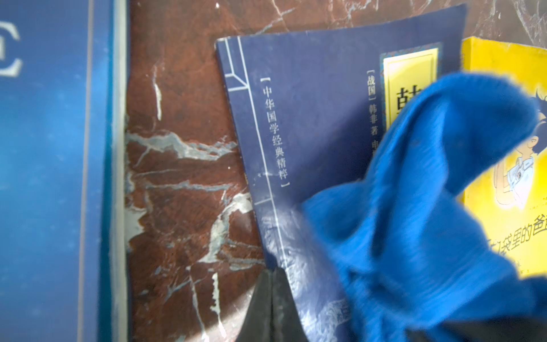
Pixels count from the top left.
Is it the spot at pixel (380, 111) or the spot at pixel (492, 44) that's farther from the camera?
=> The spot at pixel (492, 44).
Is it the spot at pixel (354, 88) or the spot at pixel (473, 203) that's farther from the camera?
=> The spot at pixel (473, 203).
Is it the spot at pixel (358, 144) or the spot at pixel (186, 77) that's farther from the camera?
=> The spot at pixel (358, 144).
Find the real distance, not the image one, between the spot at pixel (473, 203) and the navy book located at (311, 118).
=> ~15.3 cm.
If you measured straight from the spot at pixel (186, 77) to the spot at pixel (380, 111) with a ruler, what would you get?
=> ~10.5 cm.
